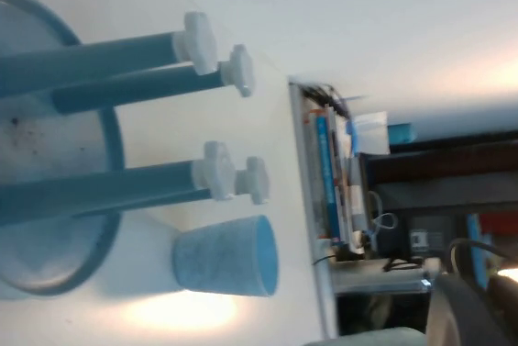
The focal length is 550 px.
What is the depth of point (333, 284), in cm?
123.7
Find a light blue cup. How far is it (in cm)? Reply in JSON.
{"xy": [227, 257], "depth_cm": 51.8}
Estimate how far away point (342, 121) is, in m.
1.325
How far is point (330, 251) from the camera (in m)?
1.248
